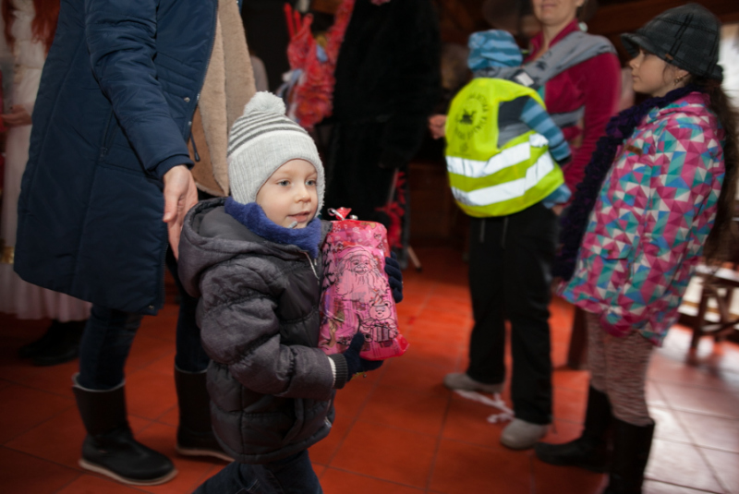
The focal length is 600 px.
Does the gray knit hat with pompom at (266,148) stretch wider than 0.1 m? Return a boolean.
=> true
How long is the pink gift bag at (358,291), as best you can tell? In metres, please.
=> 0.25 m
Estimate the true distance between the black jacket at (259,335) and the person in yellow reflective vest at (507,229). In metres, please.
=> 0.90 m
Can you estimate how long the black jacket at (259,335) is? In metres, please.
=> 0.43 m
